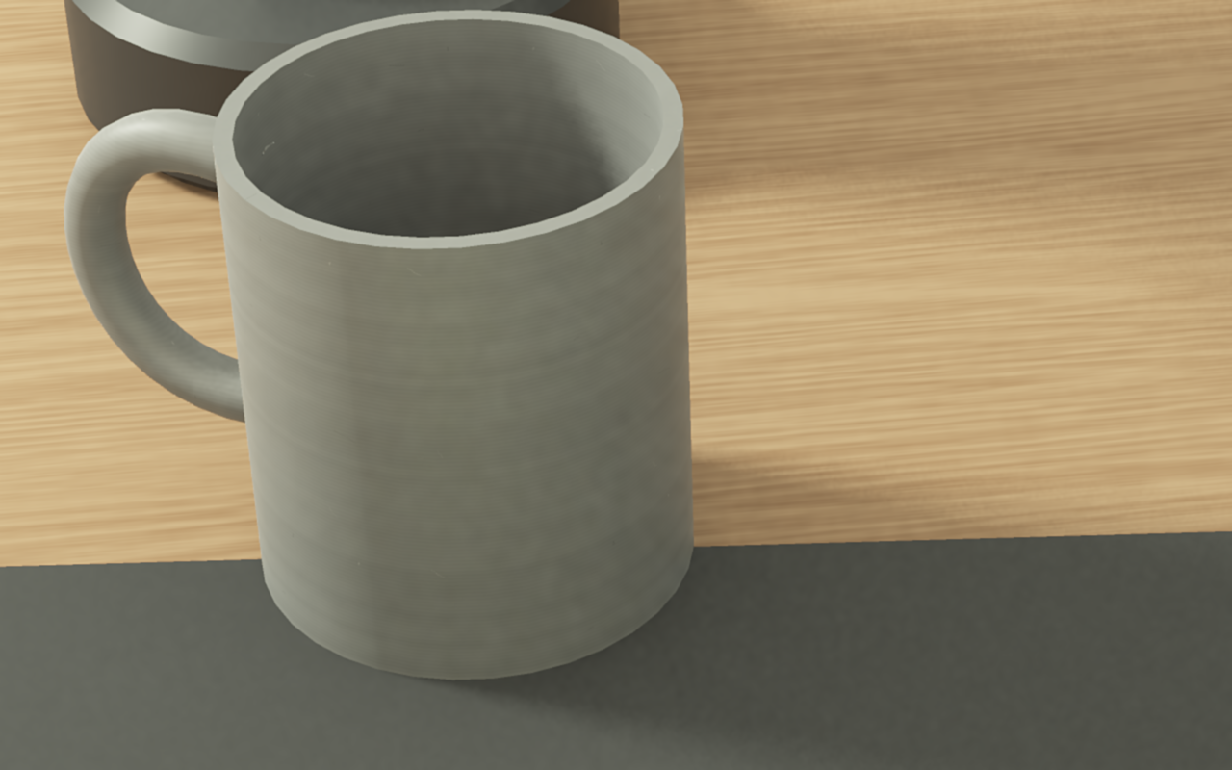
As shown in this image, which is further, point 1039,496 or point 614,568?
point 1039,496

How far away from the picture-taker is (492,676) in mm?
517

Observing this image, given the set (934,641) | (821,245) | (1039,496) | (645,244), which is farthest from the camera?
(821,245)

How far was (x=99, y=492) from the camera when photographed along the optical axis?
56.4cm

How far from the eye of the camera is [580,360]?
0.490 meters

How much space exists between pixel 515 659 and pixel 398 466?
0.041 metres

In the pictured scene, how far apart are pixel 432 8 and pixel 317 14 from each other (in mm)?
22

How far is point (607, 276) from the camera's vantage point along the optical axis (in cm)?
48.6

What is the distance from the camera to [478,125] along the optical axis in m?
0.539

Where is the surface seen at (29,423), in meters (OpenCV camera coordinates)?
(-0.103, 0.007, 0.582)

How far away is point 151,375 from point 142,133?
4.7 cm

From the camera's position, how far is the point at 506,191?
0.545 metres

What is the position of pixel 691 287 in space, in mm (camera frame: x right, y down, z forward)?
(14, -18, 610)

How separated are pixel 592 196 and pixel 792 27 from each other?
0.538 feet

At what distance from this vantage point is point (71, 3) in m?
0.646

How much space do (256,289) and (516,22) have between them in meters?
0.066

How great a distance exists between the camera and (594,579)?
0.514m

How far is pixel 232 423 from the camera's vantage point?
1.901ft

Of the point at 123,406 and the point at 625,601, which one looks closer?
the point at 625,601

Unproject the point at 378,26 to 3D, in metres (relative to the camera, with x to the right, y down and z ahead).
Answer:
(-0.038, -0.057, 0.527)

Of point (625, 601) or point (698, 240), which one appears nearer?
point (625, 601)

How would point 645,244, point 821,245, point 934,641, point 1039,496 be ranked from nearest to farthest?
point 645,244, point 934,641, point 1039,496, point 821,245
